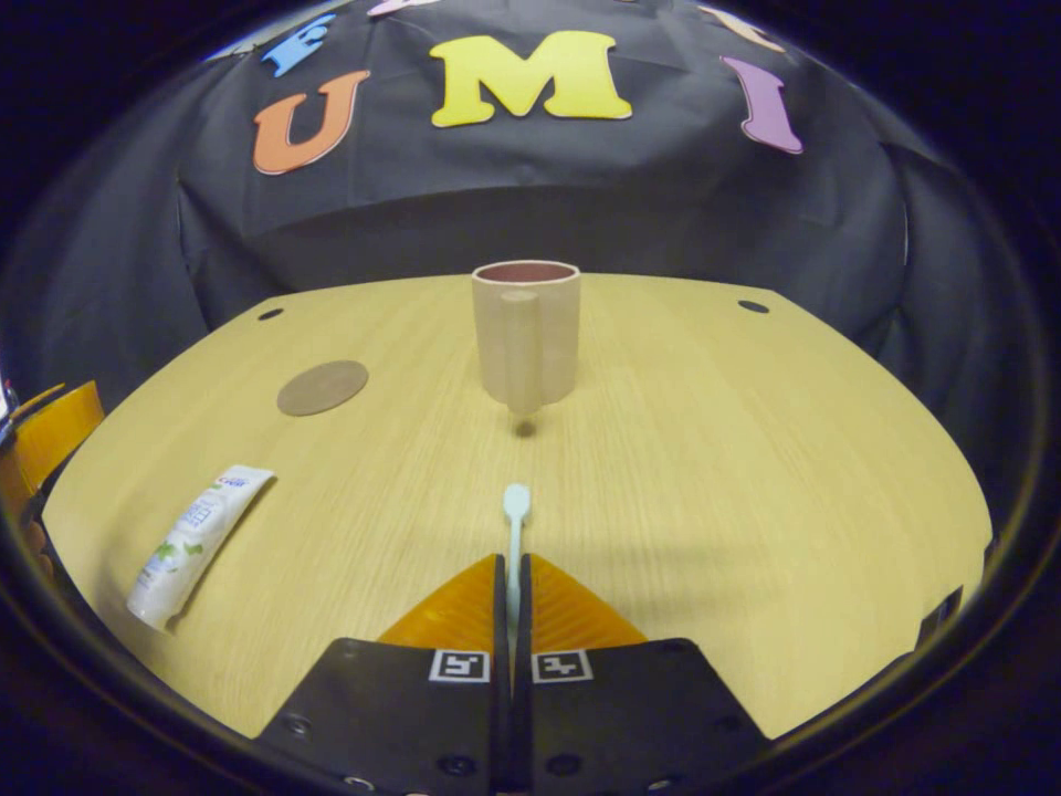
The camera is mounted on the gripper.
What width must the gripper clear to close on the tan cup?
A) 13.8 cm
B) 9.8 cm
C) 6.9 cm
C)
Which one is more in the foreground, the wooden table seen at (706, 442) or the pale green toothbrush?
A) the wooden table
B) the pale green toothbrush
B)
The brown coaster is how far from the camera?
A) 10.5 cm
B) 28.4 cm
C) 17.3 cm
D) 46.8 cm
B)
